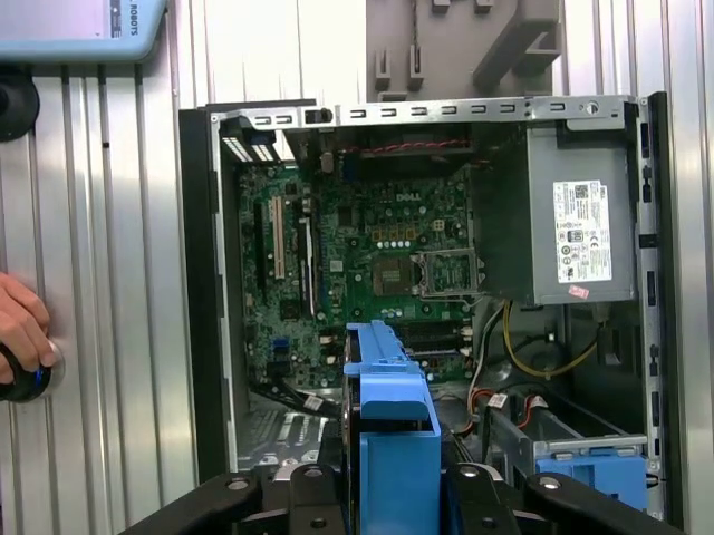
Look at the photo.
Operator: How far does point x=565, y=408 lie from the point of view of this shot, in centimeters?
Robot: 42.9cm
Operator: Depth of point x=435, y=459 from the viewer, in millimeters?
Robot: 116mm
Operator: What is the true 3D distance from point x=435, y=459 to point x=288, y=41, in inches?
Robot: 19.5in
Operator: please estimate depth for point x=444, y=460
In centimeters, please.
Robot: 12.1cm
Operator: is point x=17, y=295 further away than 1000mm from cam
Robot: no
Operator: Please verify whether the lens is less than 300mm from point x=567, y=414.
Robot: no
